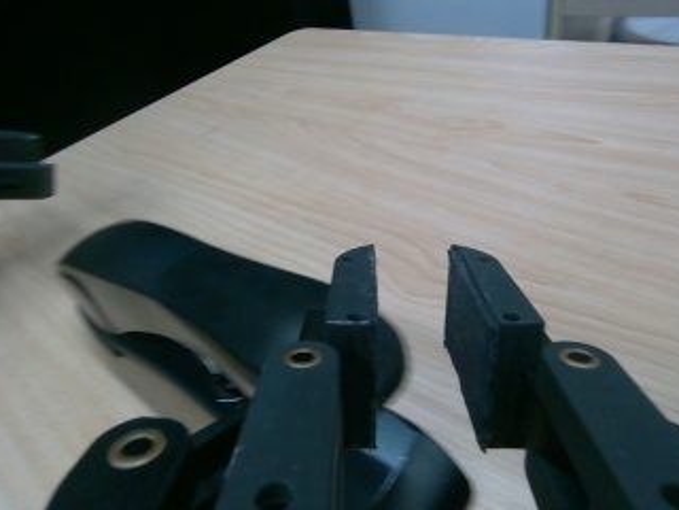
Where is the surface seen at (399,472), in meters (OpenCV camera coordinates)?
(0.022, 0.079, 0.165)

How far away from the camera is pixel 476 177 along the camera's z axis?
1.030 ft

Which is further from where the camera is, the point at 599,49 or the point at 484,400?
the point at 599,49

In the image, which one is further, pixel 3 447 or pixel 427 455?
pixel 3 447

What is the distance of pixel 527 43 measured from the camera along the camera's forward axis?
474mm

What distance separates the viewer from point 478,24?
1.41m

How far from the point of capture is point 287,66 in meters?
0.57

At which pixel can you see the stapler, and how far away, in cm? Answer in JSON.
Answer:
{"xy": [200, 298], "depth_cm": 17.2}

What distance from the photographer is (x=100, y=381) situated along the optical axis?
25.2 centimetres

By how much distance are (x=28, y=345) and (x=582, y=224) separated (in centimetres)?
33.5

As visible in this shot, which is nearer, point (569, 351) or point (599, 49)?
point (569, 351)

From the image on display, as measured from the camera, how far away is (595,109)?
347mm

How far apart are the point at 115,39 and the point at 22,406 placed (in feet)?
3.02

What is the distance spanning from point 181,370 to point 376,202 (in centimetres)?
16.5

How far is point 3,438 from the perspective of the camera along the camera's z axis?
0.24m

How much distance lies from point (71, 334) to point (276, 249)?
0.430ft

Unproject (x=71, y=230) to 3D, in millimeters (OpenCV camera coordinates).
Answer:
(-212, -19, 382)

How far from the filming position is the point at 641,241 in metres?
0.24
